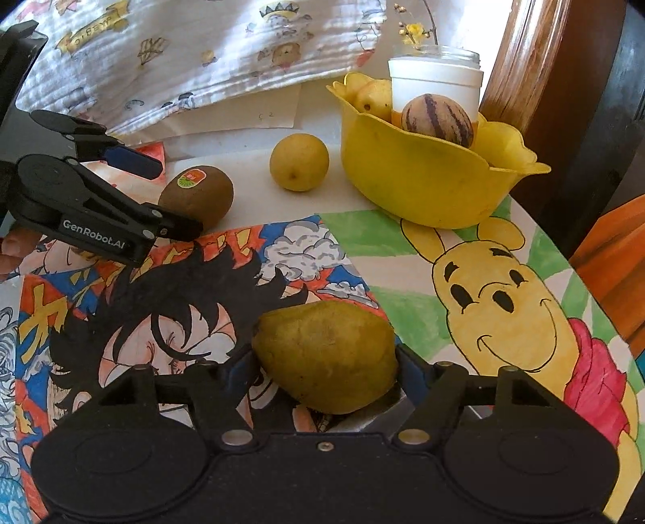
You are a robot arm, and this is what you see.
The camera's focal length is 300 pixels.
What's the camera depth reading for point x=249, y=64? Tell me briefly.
224 mm from the camera.

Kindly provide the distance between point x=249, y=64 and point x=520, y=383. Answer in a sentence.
It comes to 306 mm.

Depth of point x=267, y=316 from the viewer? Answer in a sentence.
The depth is 128 mm.

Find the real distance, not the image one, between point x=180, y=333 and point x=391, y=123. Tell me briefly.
~254 mm

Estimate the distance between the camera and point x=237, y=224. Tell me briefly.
Around 233 mm.

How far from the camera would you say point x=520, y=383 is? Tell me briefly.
Around 71 mm.

